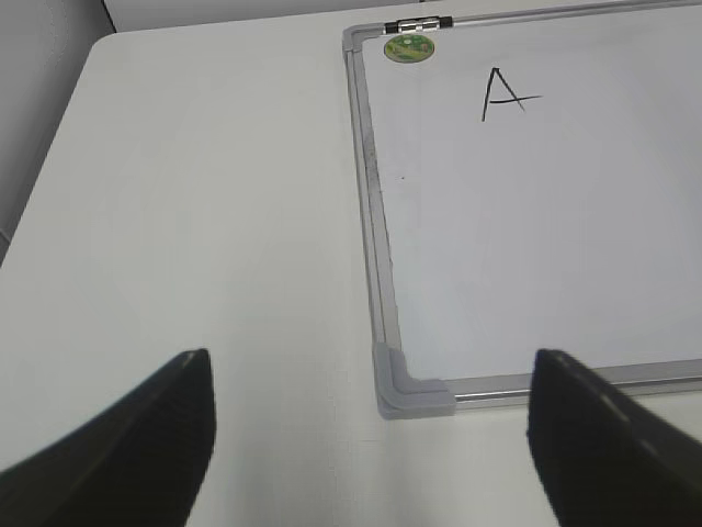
Compute the depth of the surface at x=132, y=65 in camera coordinates. In inches, please.
Answer: 24.0
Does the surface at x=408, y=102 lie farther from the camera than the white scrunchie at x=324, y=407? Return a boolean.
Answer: no white scrunchie in view
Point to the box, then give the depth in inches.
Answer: no box in this image
